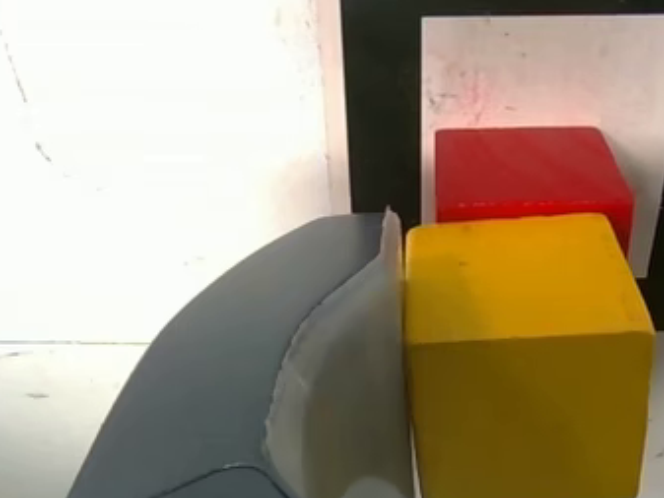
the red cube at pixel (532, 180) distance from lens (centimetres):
16.1
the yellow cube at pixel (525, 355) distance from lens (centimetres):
12.0
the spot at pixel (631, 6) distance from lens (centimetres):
16.8
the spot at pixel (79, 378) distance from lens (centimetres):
23.8
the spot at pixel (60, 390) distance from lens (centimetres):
24.2
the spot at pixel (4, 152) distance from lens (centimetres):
20.1
